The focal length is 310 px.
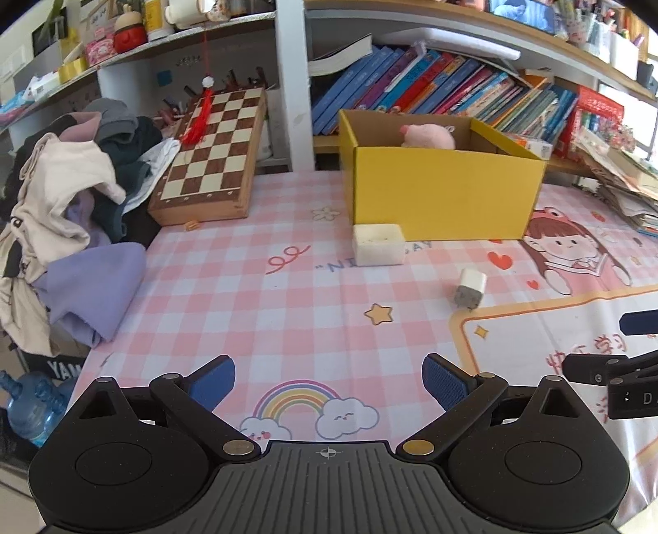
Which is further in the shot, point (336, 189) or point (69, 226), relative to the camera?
point (336, 189)

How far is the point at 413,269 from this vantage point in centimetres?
31.9

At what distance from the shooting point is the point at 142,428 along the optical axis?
5.9cm

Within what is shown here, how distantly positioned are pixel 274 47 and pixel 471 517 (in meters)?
0.84

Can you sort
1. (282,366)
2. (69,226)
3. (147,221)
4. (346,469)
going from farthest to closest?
(147,221) > (69,226) > (282,366) > (346,469)

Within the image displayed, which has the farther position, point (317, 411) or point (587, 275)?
point (587, 275)

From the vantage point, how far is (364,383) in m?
0.23

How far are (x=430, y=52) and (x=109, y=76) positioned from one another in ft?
2.17

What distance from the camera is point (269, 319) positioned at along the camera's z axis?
275 millimetres

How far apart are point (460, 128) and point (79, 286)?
0.59 metres

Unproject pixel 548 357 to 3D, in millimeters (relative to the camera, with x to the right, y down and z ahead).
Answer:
(202, 68, 225)

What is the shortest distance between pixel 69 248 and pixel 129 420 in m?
0.35

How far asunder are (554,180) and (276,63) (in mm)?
724

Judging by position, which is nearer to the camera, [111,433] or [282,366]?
[111,433]

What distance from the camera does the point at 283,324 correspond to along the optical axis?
0.27 m

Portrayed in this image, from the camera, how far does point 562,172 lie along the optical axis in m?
0.52

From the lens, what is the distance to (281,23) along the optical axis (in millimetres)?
339

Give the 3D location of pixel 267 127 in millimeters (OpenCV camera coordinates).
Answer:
(-121, -304, 534)

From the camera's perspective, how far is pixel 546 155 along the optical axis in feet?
1.68

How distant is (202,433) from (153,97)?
2.853 ft

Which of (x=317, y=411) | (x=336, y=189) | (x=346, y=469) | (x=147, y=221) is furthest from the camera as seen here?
(x=336, y=189)

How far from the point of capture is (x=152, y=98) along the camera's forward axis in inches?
23.47

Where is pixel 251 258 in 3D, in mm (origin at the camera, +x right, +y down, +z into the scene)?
(-89, -29, 341)
